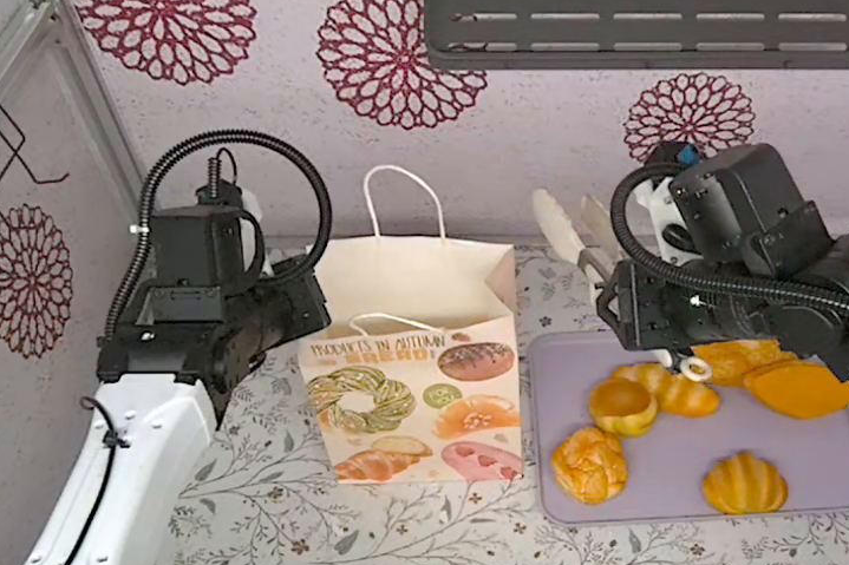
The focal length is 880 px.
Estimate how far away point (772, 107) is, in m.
1.127
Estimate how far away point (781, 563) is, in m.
0.938
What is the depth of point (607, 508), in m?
0.963
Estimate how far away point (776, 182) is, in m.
0.512
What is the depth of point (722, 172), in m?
0.507
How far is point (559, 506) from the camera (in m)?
0.972
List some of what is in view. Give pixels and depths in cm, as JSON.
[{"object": "printed white paper bag", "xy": [411, 376], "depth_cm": 86.5}, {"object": "knotted golden bun", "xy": [590, 465], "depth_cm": 96.7}]
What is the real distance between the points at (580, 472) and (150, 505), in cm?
53.2
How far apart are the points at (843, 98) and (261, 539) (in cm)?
87.9
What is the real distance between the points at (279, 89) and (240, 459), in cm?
45.4
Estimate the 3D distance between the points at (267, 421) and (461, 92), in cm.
47.0
